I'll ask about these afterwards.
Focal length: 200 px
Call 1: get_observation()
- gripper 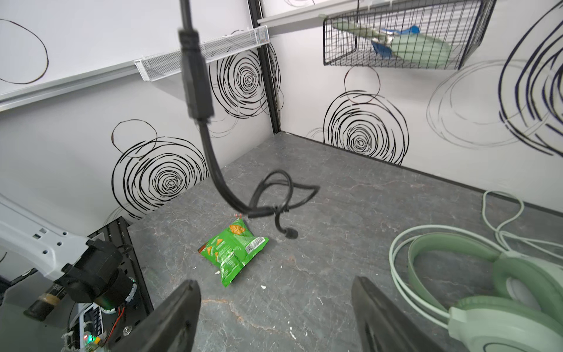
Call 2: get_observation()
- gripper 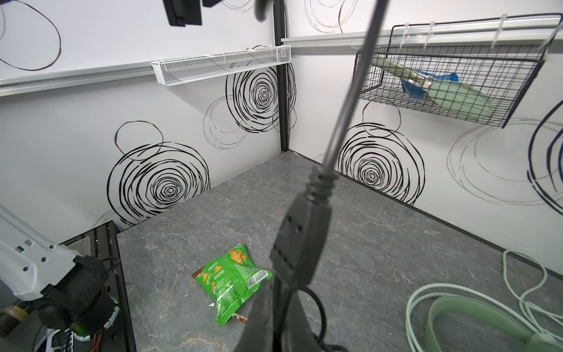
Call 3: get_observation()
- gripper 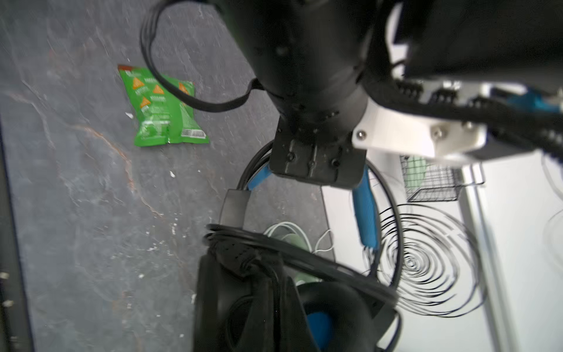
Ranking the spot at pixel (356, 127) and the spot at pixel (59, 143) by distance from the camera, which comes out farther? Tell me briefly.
It's the spot at pixel (59, 143).
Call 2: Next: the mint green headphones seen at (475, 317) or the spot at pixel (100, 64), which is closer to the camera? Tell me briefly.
I'd say the mint green headphones seen at (475, 317).
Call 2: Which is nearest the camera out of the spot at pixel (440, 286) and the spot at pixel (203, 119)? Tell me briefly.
The spot at pixel (440, 286), by the look of it.
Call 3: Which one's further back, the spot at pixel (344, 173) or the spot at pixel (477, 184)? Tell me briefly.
That's the spot at pixel (477, 184).
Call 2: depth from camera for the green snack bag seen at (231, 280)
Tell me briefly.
Roughly 39.2 centimetres.
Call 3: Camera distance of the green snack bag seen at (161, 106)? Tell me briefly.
Depth: 33.4 centimetres.
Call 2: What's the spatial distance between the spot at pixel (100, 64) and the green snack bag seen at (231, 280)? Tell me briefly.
Straight line: 57.5 centimetres.
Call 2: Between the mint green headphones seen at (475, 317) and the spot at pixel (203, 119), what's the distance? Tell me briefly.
It comes to 81.8 centimetres.
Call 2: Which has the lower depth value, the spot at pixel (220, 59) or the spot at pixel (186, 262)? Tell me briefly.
The spot at pixel (186, 262).
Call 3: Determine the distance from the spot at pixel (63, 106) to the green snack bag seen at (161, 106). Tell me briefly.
12.6 centimetres or so.
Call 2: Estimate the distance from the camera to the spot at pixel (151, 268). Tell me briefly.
About 48.1 centimetres from the camera.
